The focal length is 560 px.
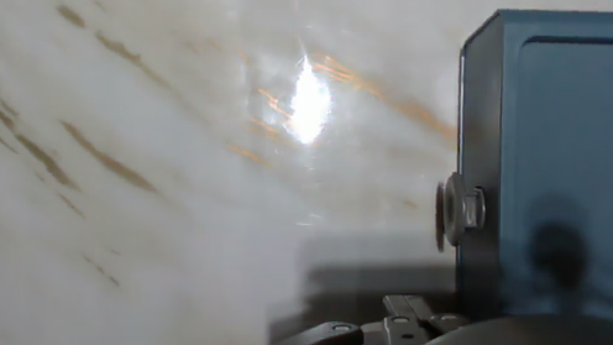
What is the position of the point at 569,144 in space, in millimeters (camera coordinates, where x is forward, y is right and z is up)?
(269, 126, 14)

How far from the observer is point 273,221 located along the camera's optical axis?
34.6 cm

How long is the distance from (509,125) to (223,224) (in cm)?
17.7

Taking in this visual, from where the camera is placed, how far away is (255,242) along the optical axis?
346mm

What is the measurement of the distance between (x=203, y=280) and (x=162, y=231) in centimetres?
3.9

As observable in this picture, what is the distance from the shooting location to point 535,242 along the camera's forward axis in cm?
26.8

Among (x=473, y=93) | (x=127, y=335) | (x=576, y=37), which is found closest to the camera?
(x=576, y=37)

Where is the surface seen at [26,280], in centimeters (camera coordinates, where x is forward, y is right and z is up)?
(34.7, -17.3, -6.7)

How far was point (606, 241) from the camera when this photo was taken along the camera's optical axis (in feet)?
0.883

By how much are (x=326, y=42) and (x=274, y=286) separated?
0.154 m

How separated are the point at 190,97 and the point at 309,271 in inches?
5.15

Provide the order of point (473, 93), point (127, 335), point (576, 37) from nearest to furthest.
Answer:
point (576, 37) → point (473, 93) → point (127, 335)

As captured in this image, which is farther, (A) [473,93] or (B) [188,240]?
(B) [188,240]

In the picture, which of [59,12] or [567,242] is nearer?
[567,242]

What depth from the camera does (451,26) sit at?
347 mm

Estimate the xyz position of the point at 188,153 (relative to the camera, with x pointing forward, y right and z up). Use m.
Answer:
(0.347, -0.073, 0.011)

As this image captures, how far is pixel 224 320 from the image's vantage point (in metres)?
0.345

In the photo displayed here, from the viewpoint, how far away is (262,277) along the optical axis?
13.60 inches

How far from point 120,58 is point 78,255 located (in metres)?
0.124

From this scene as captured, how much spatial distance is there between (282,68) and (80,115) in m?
0.128

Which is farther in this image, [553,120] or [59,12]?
[59,12]

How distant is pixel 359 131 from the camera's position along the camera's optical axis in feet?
1.138

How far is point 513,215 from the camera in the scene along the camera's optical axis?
0.267 m
